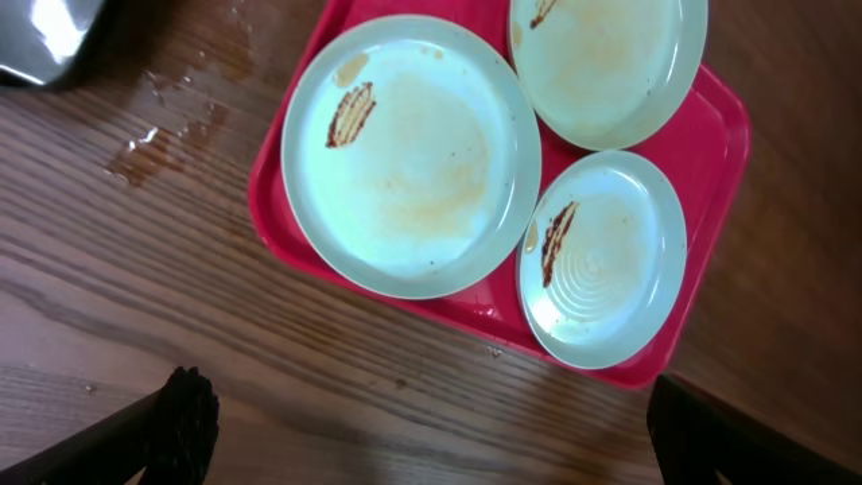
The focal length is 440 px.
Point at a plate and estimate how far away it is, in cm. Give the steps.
Pixel: (602, 248)
Opposite edges: (560, 359), (647, 160)
Apparent size = √((647 - 560)² + (359 - 160)²) = 217 px
Physical size ≈ 18.2 cm
Depth = focal length · physical size / apparent size = 440 · 18.2 / 217 = 36.9 cm
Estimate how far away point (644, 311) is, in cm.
41.4
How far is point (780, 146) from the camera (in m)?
0.47
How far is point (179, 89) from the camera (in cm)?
24.7
